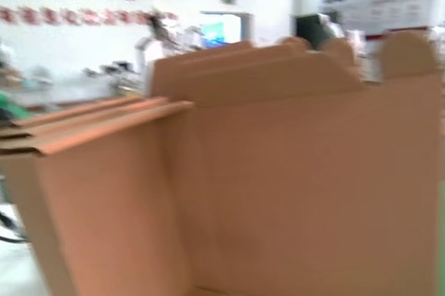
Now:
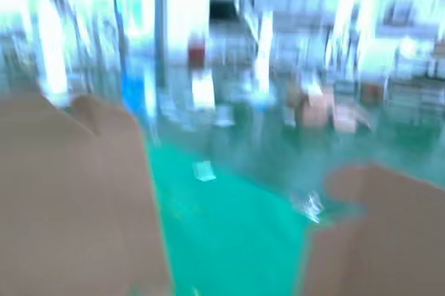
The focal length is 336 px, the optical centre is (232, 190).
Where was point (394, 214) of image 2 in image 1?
out of view
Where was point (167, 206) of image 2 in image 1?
hidden
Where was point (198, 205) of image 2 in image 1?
hidden
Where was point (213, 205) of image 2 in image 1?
hidden
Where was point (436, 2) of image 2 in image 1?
out of view
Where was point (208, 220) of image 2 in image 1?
hidden
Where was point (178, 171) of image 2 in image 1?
hidden
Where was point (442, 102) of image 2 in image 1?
out of view
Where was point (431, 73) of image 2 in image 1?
out of view
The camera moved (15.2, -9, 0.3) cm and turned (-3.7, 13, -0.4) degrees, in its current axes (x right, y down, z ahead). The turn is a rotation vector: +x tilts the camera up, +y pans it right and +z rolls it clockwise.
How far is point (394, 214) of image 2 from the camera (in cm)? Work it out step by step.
Match in image 1: out of view, so can't triangulate
Depth ≈ 27.1 cm
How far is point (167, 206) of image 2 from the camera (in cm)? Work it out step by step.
Match in image 1: hidden, so can't triangulate
Depth ≈ 71.9 cm
